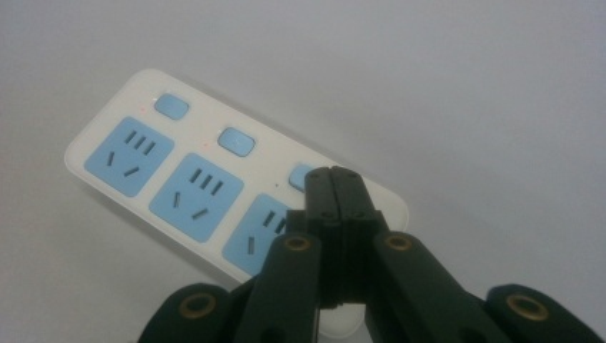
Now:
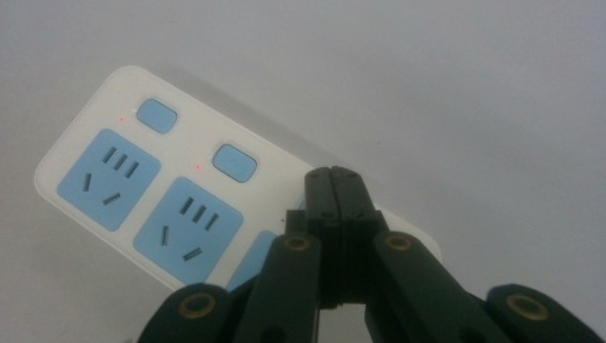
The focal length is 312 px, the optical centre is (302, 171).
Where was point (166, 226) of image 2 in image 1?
[178, 192]
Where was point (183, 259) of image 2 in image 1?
[192, 218]
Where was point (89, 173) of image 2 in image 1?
[112, 151]
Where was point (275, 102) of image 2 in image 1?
[269, 103]
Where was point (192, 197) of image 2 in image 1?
[200, 169]
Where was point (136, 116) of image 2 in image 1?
[154, 107]
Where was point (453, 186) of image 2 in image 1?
[420, 168]
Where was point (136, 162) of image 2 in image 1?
[153, 142]
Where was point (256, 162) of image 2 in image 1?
[254, 141]
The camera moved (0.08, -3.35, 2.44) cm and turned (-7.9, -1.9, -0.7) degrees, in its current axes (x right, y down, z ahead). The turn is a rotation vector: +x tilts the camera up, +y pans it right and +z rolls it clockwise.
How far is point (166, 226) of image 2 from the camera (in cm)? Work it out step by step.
Match in image 1: (178, 192)
Lens distortion: small
Corrected for the turn = (178, 192) rotated by (7.9, 1.9, 0.7) degrees = (190, 147)
Shift in y = 147 − 226 = -79 px
Pixels from centre = 147 − 171 = -24 px
Depth = (focal length × move down − pixels from centre × move ahead) / shift = (312 × (-3.35) − (-24) × 2.44) / (-79) = (-1045.2 − (-58.56)) / (-79) = -986.64 / (-79) = 12.5 cm
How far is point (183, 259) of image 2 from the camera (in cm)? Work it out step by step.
Match in image 1: (192, 218)
Lens distortion: small
Corrected for the turn = (192, 218) rotated by (7.9, 1.9, 0.7) degrees = (204, 173)
Shift in y = 173 − 259 = -86 px
Pixels from centre = 173 − 171 = 2 px
Depth = (focal length × move down − pixels from centre × move ahead) / shift = (312 × (-3.35) − 2 × 2.44) / (-86) = (-1045.2 − 4.88) / (-86) = -1050.08 / (-86) = 12.2 cm
